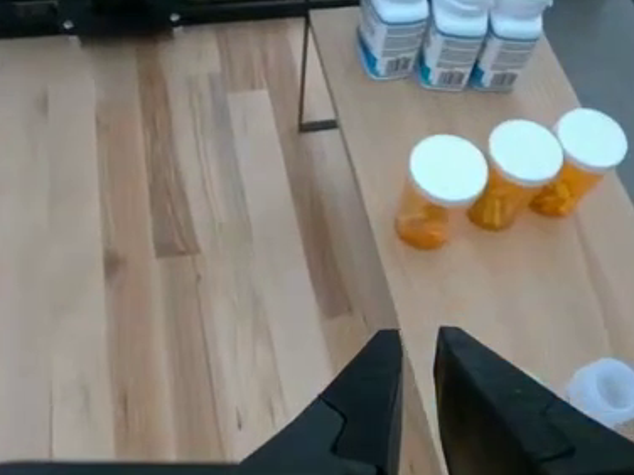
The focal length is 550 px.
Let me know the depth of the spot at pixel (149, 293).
49.0 centimeters.
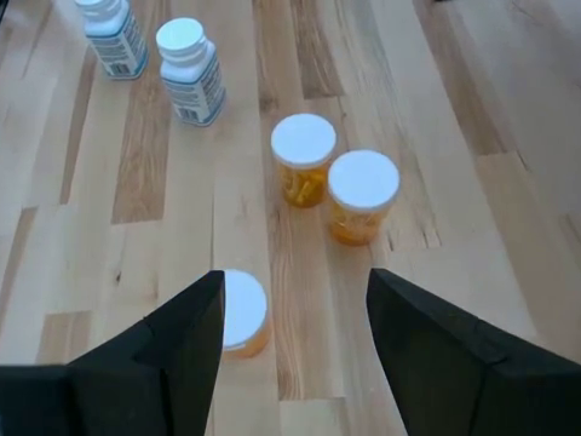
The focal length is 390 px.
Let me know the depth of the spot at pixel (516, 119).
36.0 centimeters.
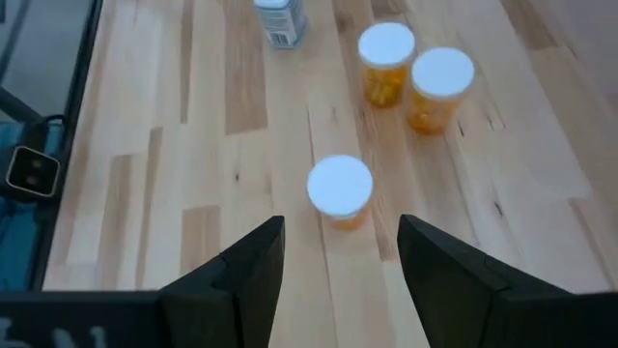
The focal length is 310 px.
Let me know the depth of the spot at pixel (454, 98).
23.3 centimeters.
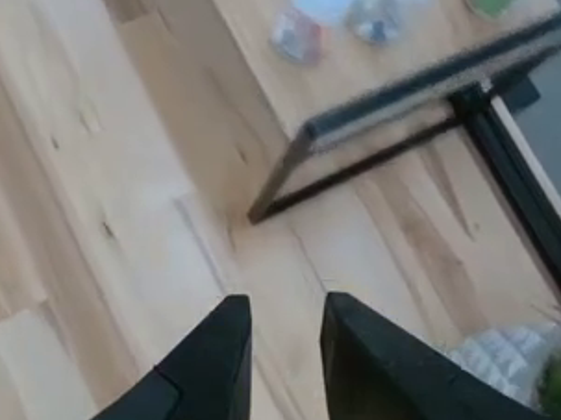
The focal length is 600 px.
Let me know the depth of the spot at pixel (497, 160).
50.7 centimeters.
